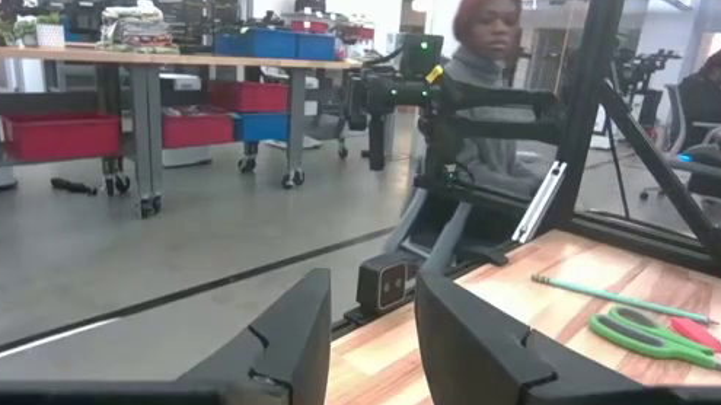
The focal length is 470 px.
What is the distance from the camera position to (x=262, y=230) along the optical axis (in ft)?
9.528

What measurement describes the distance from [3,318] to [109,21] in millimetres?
1436

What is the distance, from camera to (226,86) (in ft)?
10.074

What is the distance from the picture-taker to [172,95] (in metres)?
3.091

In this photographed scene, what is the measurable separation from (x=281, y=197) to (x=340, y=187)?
57.0cm

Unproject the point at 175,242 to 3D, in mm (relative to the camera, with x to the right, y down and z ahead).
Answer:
(-1052, 227, 2624)

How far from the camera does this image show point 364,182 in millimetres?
4082

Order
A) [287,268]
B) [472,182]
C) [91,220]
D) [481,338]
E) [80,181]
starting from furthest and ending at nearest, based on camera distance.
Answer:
[80,181] → [91,220] → [287,268] → [472,182] → [481,338]

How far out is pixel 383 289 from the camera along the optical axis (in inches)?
18.30

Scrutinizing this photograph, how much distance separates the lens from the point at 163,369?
1614mm

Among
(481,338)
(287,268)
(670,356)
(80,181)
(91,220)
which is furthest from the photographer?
(80,181)

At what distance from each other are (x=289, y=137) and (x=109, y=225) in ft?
4.381

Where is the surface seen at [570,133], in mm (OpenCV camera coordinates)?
(319, -106, 745)

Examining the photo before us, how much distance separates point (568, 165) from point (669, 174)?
0.131m

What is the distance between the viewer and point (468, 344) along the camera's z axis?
0.250ft

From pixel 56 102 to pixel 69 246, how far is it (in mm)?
766

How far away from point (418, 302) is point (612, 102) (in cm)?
72.0

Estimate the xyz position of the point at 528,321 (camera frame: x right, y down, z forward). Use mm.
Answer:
(171, 122, 496)

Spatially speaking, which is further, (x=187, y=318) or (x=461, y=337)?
(x=187, y=318)

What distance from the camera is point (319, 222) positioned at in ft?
10.262

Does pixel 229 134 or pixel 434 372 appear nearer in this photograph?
pixel 434 372

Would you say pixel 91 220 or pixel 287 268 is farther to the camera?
pixel 91 220

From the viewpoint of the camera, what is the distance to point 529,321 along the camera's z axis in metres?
0.497
